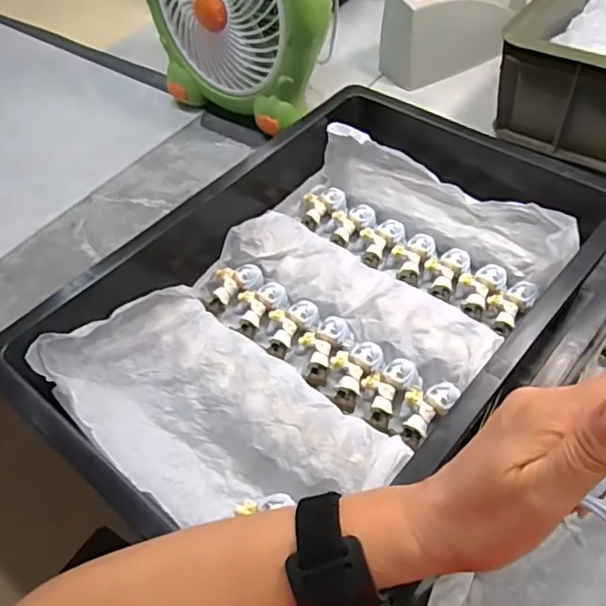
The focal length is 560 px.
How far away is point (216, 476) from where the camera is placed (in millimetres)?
411

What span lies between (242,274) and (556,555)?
32.8 cm

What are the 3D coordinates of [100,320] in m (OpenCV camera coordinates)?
(-0.159, 0.015, 0.449)

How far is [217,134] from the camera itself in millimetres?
709

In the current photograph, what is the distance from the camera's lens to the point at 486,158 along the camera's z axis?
0.56 metres

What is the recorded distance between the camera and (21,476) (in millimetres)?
1469

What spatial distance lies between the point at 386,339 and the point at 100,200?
37.3 cm

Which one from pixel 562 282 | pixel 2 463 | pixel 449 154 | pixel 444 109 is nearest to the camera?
pixel 562 282

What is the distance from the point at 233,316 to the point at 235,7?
0.33 meters

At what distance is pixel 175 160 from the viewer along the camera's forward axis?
67.4 centimetres

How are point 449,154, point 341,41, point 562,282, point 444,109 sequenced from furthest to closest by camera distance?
point 341,41
point 444,109
point 449,154
point 562,282

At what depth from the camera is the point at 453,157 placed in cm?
58.2

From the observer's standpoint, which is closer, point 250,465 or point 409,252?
point 250,465

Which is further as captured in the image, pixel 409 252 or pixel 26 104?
pixel 26 104

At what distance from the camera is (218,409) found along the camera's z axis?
0.42 meters

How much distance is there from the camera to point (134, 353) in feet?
1.50

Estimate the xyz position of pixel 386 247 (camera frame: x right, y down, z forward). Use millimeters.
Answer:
(78, -50, 527)

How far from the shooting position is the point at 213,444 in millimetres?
418

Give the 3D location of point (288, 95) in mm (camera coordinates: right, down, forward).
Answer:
(-15, -224, 633)

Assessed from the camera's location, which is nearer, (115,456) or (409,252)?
(115,456)

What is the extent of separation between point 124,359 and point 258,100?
35.2cm

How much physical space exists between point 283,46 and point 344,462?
0.42 m

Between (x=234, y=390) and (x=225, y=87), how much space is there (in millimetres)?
401
